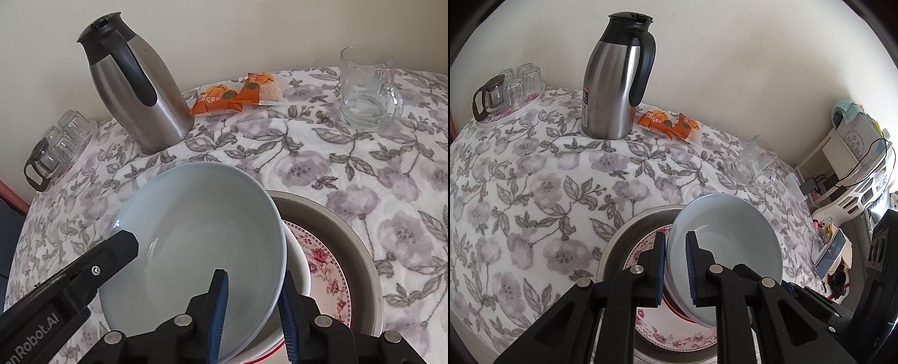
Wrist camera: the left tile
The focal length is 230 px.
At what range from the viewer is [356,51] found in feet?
0.848

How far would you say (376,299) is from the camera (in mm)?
137

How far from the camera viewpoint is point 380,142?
28.4cm

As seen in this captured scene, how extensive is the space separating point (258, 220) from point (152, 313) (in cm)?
8.8

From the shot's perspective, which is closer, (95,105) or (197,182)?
(197,182)

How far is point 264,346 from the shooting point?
96 mm

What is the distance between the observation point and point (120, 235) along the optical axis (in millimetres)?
129

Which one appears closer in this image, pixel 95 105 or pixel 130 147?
pixel 130 147

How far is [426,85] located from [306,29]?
0.288 m

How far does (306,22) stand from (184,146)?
37.5cm

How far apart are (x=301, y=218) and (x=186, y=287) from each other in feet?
0.418

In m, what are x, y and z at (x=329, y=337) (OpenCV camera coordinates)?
(0.035, 0.051, 0.059)

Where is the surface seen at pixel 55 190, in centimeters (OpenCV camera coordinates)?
(-47.8, 0.4, 53.4)

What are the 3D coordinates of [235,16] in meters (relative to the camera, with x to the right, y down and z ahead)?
(0.013, -0.363, 0.415)

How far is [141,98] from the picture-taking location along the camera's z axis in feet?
0.995

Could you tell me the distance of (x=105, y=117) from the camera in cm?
65.9

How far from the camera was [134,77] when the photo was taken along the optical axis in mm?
276

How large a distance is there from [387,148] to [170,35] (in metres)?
0.498

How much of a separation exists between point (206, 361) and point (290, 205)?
0.178 meters

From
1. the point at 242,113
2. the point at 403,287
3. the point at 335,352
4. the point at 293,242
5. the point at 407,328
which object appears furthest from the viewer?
the point at 242,113

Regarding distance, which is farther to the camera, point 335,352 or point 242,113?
point 242,113

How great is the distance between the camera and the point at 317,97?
384 mm

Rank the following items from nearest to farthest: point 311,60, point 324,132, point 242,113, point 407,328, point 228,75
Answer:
1. point 407,328
2. point 324,132
3. point 242,113
4. point 311,60
5. point 228,75
